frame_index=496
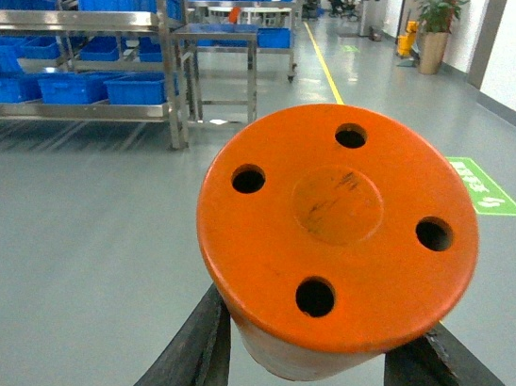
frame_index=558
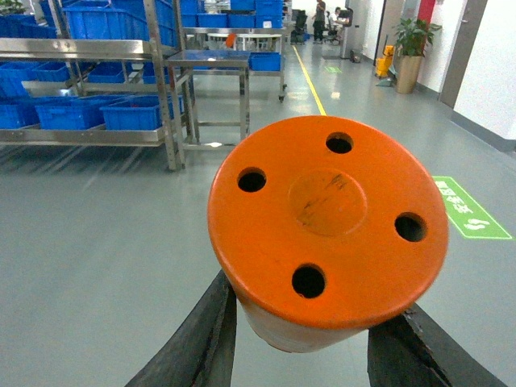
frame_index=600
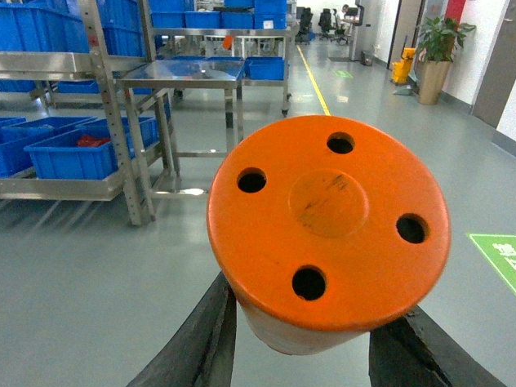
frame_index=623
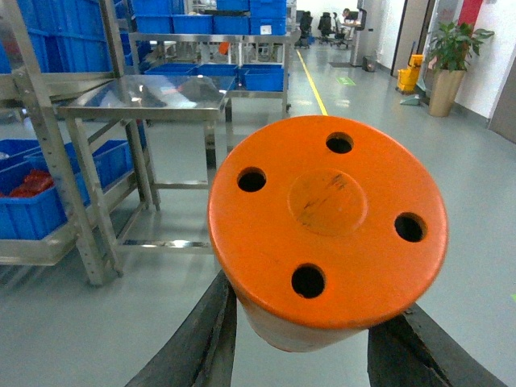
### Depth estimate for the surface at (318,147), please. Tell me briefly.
Depth: 6.9 cm.

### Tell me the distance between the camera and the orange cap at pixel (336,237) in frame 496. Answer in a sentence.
The orange cap at pixel (336,237) in frame 496 sits about 6.2 cm away.

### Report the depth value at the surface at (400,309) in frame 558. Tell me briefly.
About 6.1 cm from the camera.

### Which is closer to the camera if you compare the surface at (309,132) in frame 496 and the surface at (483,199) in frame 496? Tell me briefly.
Looks like the surface at (309,132) in frame 496.

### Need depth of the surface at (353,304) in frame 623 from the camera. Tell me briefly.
Somewhere near 6.0 cm.

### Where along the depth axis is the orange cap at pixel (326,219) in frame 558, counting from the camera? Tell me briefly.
I'd say 6.3 cm.

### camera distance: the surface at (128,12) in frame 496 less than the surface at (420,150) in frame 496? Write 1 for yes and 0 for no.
0

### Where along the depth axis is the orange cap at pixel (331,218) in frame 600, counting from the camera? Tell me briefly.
It's 6.2 cm away.

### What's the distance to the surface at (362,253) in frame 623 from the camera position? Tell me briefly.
Around 6.2 cm.

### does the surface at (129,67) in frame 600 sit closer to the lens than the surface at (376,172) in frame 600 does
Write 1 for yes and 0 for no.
0

